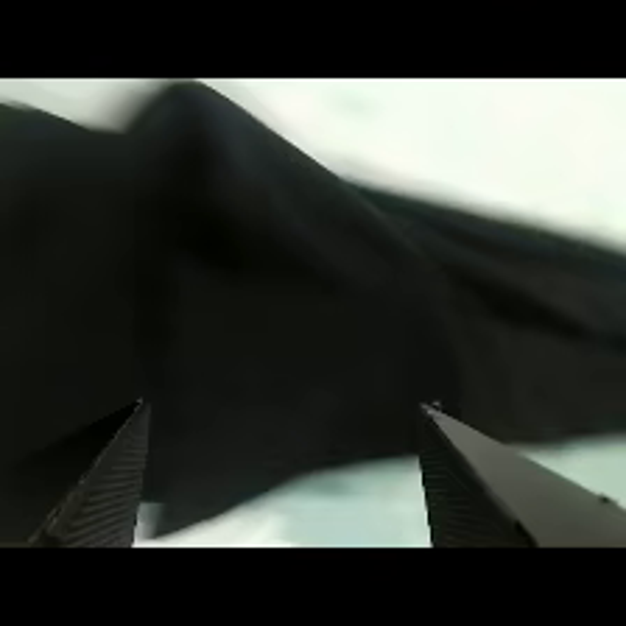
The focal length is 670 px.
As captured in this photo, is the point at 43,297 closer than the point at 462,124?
Yes

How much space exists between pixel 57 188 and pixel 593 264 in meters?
0.348

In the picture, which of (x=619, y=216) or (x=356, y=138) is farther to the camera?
(x=619, y=216)

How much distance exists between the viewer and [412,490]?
384 millimetres

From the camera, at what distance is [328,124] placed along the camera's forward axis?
0.325 m

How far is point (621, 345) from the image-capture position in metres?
0.465

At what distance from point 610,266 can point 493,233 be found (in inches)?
4.44

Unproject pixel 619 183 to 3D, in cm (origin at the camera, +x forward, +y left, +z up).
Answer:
(47.6, -23.2, 10.0)

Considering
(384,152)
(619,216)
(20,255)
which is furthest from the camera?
(619,216)

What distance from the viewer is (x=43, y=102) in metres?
0.248

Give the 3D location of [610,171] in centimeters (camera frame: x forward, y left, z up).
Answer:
(46.8, -22.2, 10.6)

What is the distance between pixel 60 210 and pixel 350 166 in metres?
0.148

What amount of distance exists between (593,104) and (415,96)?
0.542ft

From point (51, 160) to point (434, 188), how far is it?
0.209 m

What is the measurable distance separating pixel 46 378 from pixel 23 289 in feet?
0.114

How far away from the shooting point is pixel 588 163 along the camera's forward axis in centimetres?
45.1

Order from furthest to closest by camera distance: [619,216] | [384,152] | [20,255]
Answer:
[619,216] → [384,152] → [20,255]

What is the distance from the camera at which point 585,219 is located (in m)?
0.459

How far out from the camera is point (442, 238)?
37.8cm

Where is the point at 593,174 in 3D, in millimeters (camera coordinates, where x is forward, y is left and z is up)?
(457, -206, 102)

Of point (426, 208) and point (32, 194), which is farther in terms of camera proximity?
point (426, 208)

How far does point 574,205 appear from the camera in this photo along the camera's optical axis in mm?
449

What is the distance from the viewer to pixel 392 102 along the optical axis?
0.347 metres
